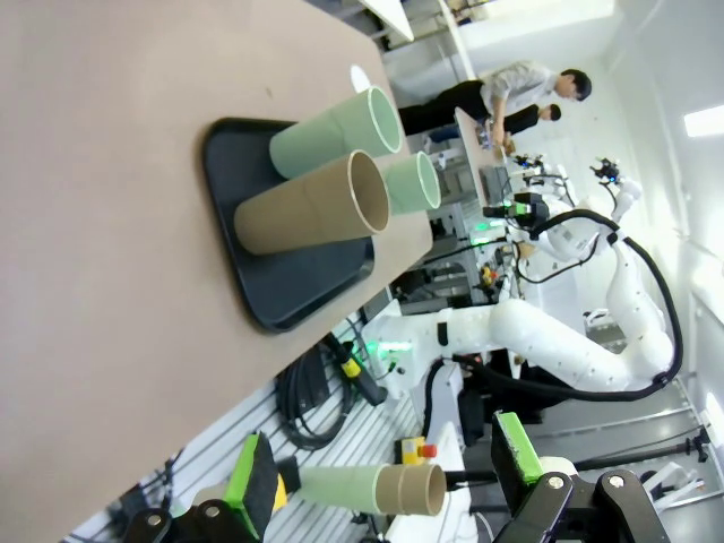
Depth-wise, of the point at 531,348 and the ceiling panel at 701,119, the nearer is the point at 531,348.
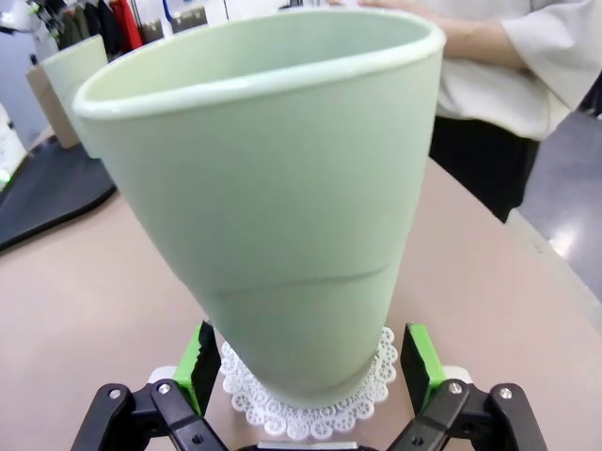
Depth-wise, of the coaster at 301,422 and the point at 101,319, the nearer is the coaster at 301,422.
